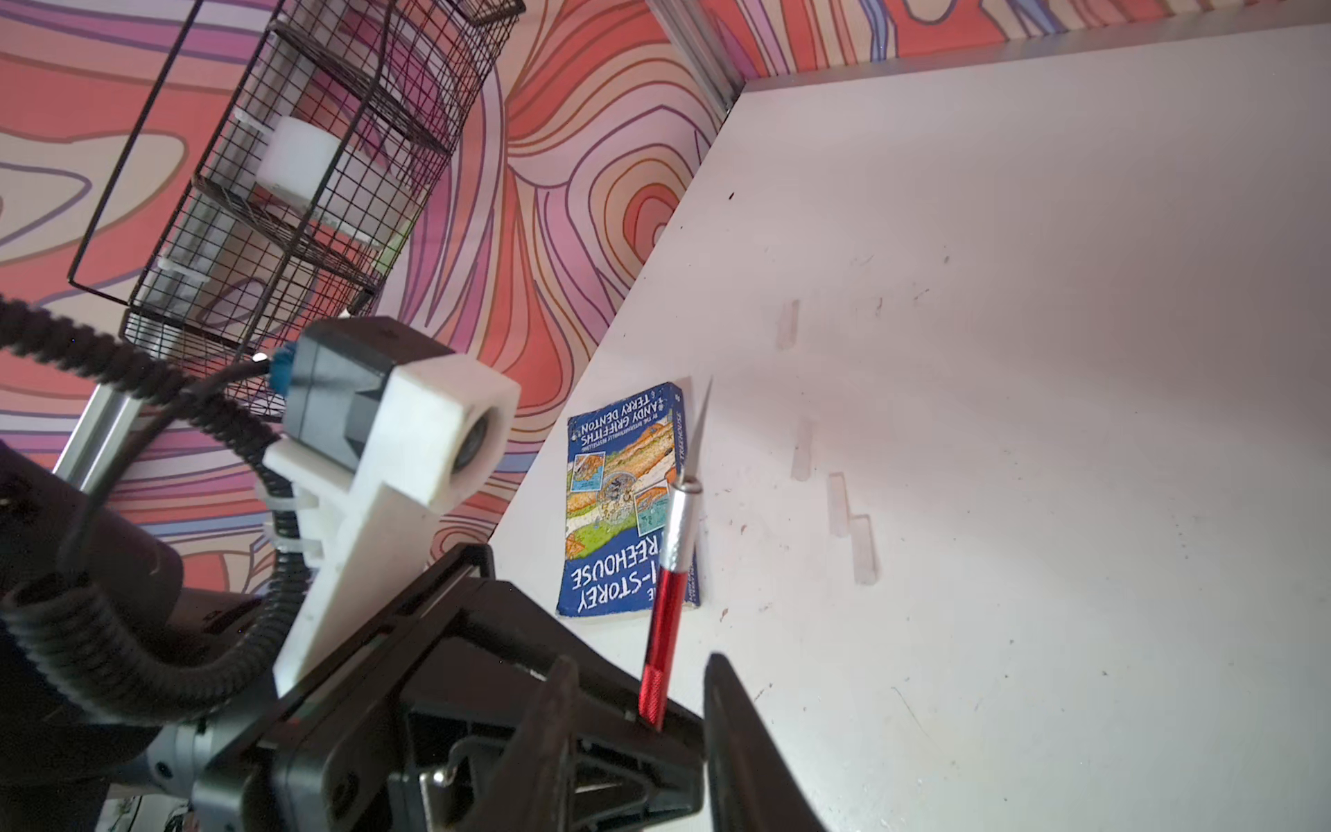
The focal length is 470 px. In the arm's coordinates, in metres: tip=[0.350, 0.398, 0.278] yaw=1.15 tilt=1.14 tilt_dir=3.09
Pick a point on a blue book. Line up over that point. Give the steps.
Blue book: pixel (626, 505)
Where the gripper would land: (922, 708)
Gap right in the image: about -0.205 m
Gap up in the image: about 0.155 m
Image right, in the arm's axes = (cos(yaw), sin(yaw)) = (cos(1.15), sin(1.15)) = (0.408, 0.913)
Image up, in the arm's axes = (-sin(yaw), cos(yaw)) = (-0.913, 0.408)
Move = gap right * image right + gap up * image up = -0.205 * (0.408, 0.913) + 0.155 * (-0.913, 0.408) = (-0.225, -0.124) m
New position = tip + move = (0.350, 0.398) + (-0.225, -0.124) = (0.125, 0.274) m
Distance to move = sqrt((-0.225)^2 + (-0.124)^2) = 0.257 m
Lined up to begin with (within 0.02 m)? 0.257 >= 0.02, so no
